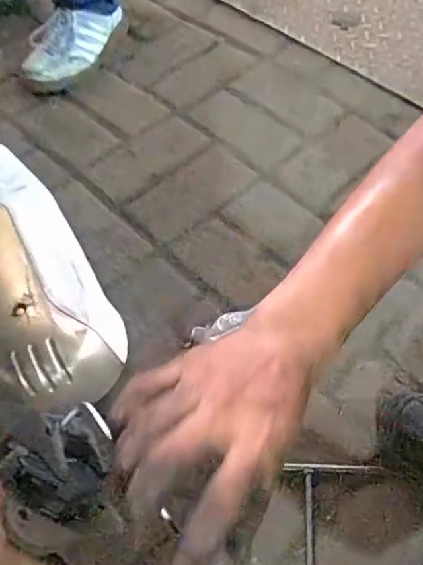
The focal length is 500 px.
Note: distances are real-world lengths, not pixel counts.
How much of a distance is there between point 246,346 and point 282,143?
0.649 meters

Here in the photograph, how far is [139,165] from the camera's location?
869 millimetres

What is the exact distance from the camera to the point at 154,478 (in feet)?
0.672

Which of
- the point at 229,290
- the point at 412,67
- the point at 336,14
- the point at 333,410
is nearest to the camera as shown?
the point at 333,410

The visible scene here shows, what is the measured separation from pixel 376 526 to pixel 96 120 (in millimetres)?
803

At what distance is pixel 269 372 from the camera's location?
0.259 meters

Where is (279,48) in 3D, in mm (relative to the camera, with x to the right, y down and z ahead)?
(139, -464, 1042)

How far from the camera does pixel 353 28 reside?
100.1cm

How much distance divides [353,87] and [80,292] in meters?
0.612

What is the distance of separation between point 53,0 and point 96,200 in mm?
446

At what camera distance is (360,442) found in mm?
571

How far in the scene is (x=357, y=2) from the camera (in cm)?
106.5

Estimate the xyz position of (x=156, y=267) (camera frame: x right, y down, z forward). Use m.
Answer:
(-0.079, -0.020, 0.754)

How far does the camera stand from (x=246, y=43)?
3.464 feet

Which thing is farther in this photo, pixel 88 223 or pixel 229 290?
pixel 88 223

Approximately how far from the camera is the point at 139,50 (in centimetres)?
105.6

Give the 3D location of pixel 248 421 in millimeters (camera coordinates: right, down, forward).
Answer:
(17, 65, 230)

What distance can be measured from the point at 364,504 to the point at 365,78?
2.438 ft

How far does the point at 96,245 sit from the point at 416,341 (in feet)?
1.587

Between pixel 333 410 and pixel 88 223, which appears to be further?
pixel 88 223

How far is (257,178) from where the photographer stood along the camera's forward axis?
829 mm

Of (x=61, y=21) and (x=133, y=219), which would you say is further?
(x=61, y=21)

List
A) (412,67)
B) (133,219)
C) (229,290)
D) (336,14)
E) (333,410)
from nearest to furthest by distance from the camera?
(333,410), (229,290), (133,219), (412,67), (336,14)
